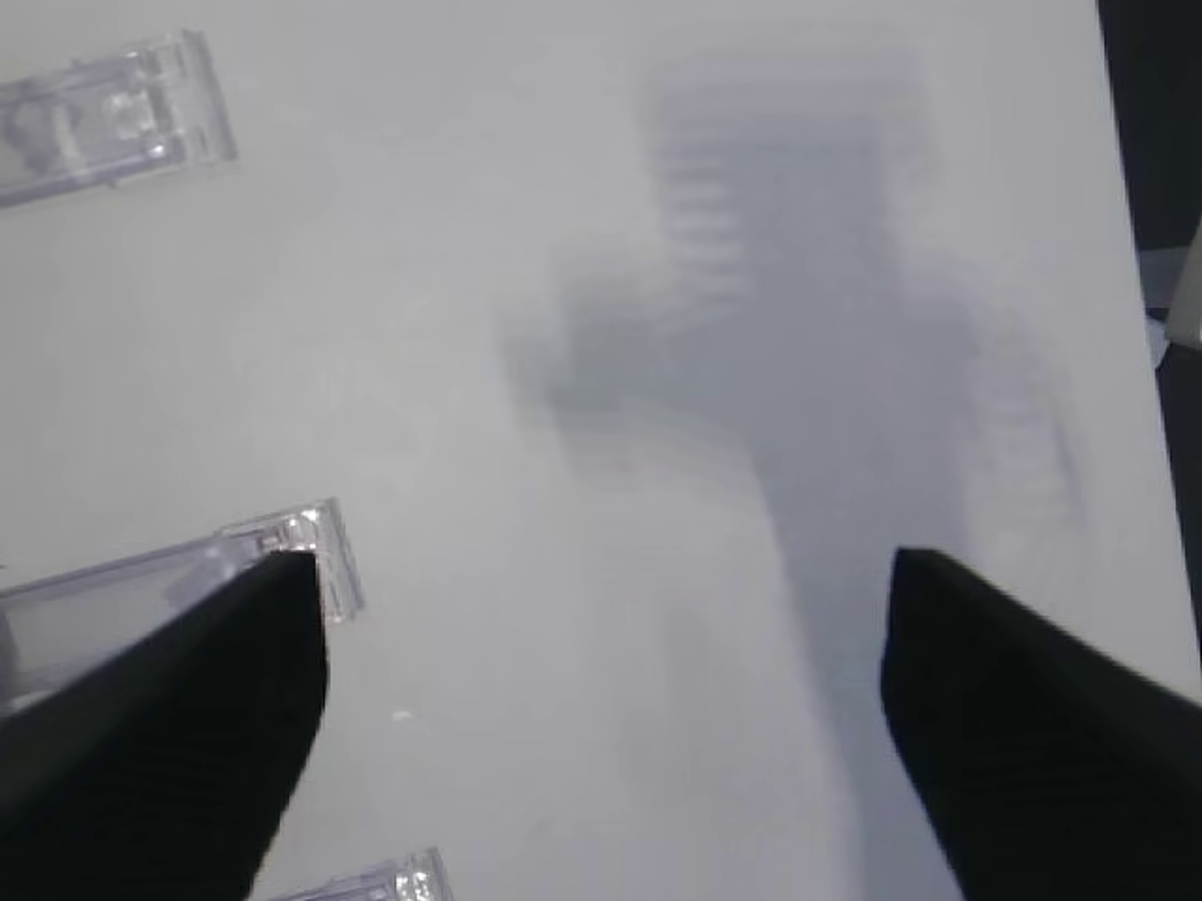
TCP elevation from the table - 17.4 cm
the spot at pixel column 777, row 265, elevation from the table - 0.0 cm
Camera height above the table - 29.1 cm
